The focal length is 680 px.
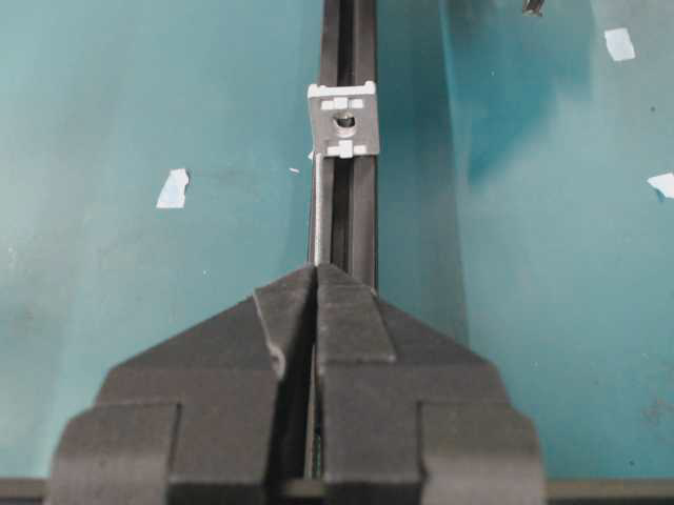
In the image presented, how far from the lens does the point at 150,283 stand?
0.777ft

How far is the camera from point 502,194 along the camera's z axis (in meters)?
0.24

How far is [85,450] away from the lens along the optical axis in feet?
0.22

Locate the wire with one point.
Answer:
(317, 216)

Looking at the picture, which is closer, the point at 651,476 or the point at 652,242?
the point at 651,476

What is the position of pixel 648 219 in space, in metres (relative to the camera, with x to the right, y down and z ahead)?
(0.108, -0.015, 0.234)

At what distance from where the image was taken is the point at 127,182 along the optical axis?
0.859 ft

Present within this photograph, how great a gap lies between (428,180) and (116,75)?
0.14 metres

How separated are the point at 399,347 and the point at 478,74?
0.690 ft

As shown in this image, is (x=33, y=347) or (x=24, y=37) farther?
(x=24, y=37)

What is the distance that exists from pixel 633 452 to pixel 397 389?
0.474 feet

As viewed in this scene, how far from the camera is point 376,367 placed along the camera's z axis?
8.3 centimetres

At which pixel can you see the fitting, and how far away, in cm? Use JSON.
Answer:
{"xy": [342, 118], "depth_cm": 19.7}

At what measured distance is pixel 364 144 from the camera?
0.680 ft

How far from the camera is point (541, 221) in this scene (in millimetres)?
237

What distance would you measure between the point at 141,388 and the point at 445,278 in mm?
163

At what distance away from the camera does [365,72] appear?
23.1cm

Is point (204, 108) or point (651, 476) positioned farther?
point (204, 108)

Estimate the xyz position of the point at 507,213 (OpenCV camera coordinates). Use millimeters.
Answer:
(61, -17, 240)
